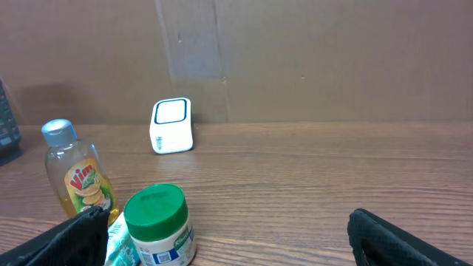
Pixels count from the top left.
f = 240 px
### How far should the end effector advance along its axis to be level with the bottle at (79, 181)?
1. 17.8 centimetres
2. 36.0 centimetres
1.

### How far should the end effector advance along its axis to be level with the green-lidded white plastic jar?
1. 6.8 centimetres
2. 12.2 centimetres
2.

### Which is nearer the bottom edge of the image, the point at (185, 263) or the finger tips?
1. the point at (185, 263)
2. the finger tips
1.

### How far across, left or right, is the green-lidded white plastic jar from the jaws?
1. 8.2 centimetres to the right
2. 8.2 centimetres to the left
2.

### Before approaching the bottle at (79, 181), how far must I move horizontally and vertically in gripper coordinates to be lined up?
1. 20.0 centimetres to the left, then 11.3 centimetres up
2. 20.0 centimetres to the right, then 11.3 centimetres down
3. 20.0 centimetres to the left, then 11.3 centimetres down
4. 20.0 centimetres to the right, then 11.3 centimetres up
3.

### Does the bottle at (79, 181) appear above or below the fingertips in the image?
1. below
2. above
2.

